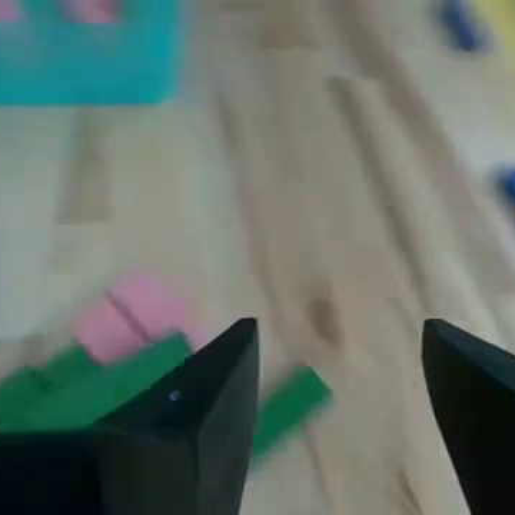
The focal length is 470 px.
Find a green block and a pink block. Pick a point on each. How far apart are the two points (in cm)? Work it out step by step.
Green block: at (301, 398), depth ≈ 24.1 cm
Pink block: at (103, 331), depth ≈ 23.8 cm
Difference in the image plane ≈ 10.7 cm
Depth difference = 24.1 - 23.8 = 0.3 cm
Distance = sqrt(difference in the image plane^2 + depth difference^2) = sqrt(10.7^2 + 0.3^2) = 10.7 cm
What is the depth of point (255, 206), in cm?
31.7
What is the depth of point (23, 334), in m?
0.246
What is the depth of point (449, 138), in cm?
39.3
